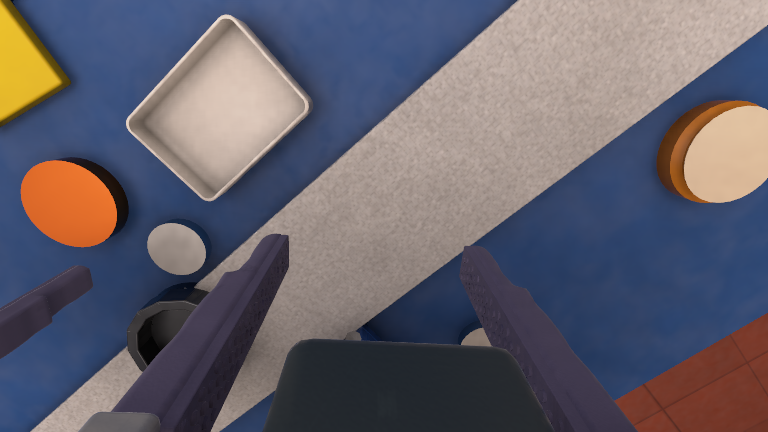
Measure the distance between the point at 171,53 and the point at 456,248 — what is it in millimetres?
332

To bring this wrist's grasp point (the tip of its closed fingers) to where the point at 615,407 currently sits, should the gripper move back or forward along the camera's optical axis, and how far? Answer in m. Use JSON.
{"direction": "back", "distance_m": 0.086}

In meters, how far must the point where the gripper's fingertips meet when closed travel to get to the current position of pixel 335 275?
0.23

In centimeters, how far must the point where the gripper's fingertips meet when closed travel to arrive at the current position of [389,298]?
24.3

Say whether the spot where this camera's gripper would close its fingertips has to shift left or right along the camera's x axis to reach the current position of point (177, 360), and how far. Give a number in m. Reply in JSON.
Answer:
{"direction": "left", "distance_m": 0.045}

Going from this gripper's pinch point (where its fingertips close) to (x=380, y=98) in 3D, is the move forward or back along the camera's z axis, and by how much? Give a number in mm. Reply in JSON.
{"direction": "forward", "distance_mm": 173}

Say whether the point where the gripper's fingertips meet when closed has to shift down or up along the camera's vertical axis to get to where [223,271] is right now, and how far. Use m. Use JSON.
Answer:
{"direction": "down", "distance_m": 0.041}

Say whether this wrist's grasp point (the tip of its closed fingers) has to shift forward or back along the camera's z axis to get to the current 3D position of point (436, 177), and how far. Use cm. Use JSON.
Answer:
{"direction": "forward", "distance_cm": 18.6}

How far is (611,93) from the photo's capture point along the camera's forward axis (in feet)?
1.08

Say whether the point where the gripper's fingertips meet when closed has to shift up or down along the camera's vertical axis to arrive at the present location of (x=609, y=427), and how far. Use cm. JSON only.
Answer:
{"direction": "down", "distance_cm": 2.6}

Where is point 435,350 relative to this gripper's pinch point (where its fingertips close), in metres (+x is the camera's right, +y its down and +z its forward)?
(0.010, -0.001, -0.120)

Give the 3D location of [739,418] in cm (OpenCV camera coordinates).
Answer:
(166.8, 95.0, 166.6)

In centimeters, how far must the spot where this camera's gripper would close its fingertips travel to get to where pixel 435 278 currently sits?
25.4

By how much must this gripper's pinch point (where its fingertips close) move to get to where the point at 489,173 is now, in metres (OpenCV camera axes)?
(0.109, -0.061, 0.186)

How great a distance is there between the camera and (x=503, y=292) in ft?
0.41

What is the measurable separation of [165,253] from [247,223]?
0.09 meters

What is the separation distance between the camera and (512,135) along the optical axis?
34.1 cm

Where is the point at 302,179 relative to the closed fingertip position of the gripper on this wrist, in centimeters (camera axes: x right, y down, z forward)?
(-8.0, -5.7, 19.8)

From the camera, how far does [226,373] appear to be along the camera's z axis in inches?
3.66

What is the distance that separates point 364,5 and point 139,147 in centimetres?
25.7
